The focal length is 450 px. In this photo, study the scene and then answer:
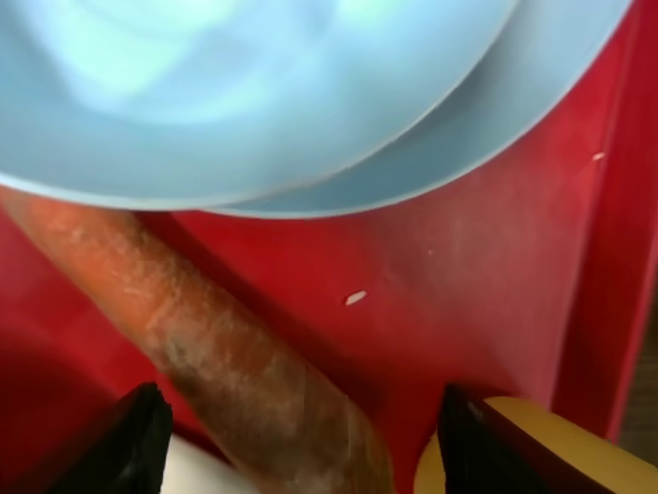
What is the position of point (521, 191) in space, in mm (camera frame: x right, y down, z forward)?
(59, -17, 141)

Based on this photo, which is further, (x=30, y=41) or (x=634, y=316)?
(x=634, y=316)

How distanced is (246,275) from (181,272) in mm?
24

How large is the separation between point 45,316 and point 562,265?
156mm

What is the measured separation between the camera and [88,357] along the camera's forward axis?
4.30 inches

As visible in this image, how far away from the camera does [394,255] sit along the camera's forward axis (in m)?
0.131

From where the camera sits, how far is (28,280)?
10.1 cm

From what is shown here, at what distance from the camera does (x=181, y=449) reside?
11.9 centimetres

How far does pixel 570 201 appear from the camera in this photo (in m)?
0.148

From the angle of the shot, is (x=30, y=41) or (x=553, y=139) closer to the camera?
(x=30, y=41)

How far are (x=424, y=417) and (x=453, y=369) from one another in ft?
0.061

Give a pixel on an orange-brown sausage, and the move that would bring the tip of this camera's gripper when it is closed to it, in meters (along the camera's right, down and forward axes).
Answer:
(263,391), offset (-0.008, -0.002, 0.004)

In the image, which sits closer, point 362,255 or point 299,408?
point 299,408

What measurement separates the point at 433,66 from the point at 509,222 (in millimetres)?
56

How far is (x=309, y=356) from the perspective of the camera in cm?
13.0

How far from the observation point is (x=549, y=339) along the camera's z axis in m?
0.159

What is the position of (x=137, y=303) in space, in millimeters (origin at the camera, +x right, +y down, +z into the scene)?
(-40, 12, 91)

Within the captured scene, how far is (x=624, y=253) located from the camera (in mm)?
148
